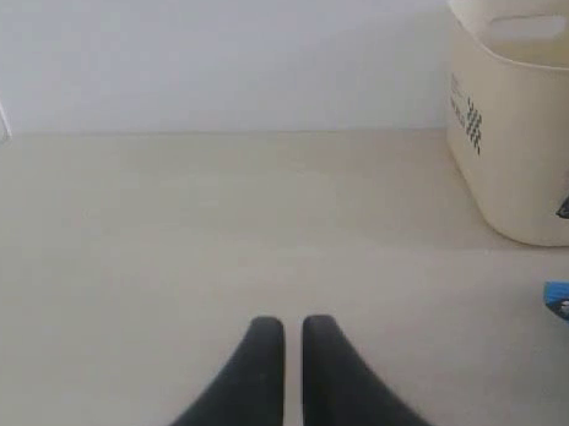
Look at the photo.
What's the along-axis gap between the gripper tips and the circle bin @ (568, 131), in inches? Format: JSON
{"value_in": 11.1}
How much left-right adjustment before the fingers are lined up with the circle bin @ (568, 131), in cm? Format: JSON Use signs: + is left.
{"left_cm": -17.3}
